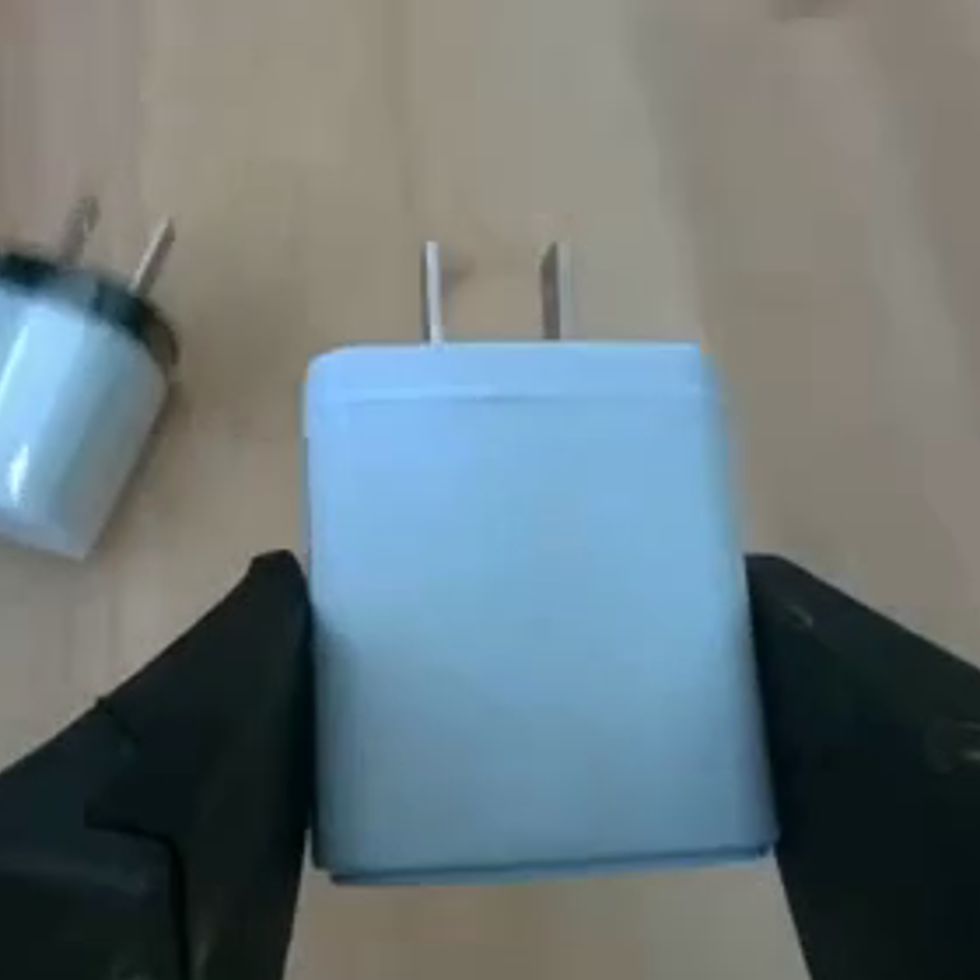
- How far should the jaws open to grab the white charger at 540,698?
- 3.5 cm
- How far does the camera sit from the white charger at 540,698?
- 8.8 cm
